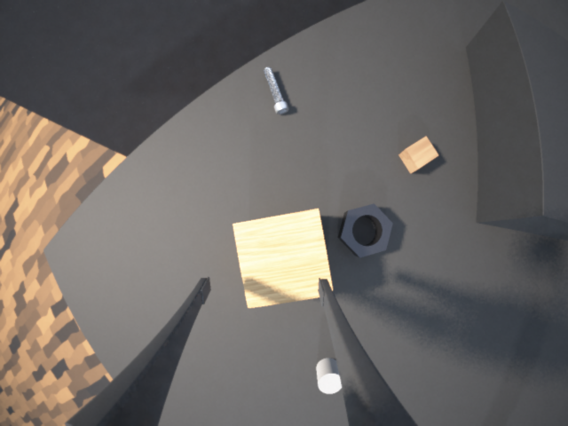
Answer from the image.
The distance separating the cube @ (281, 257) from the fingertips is 2.5 cm.
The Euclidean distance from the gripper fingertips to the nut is 11.1 cm.
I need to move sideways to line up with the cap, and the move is 4.8 cm right.
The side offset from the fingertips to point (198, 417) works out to 7.8 cm left.
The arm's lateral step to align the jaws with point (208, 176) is 5.6 cm left.
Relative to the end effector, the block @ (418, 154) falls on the right.
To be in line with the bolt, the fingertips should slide 0.6 cm right.
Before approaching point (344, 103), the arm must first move 7.0 cm right and 12.2 cm up.
